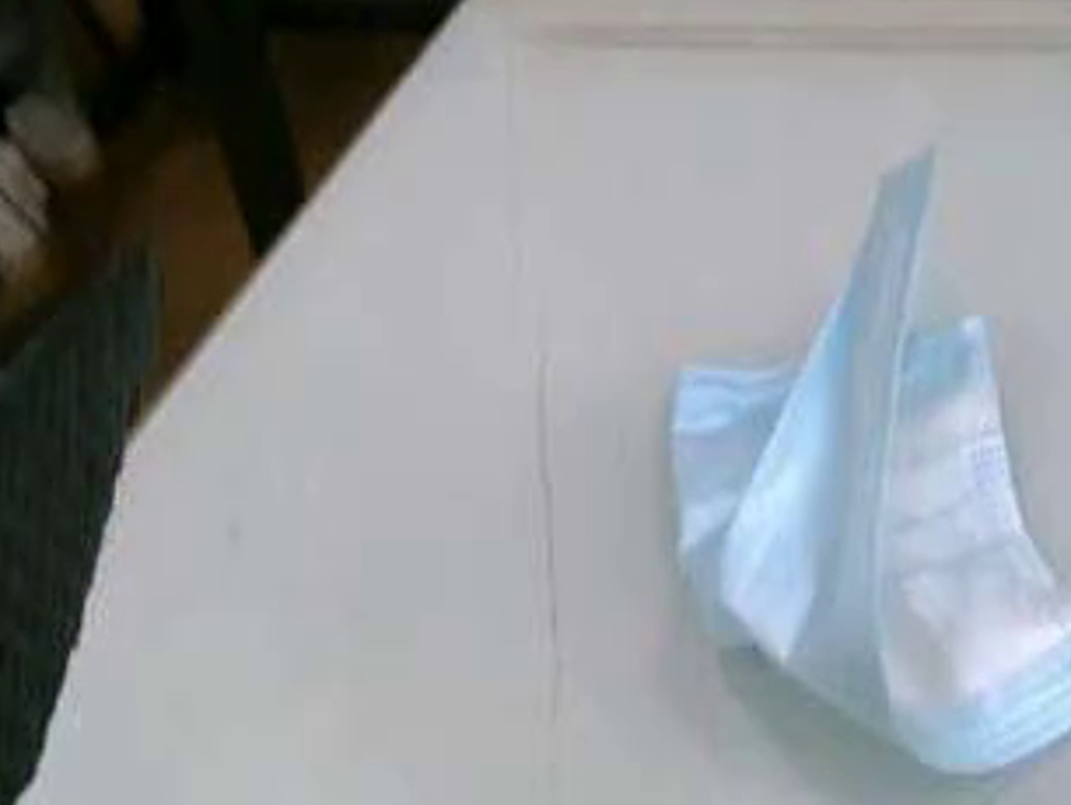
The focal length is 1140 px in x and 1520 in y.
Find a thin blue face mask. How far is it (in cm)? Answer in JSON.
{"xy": [852, 530], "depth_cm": 25.2}
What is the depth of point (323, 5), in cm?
215.9
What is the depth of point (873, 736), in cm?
25.6
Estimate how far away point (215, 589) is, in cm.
32.5
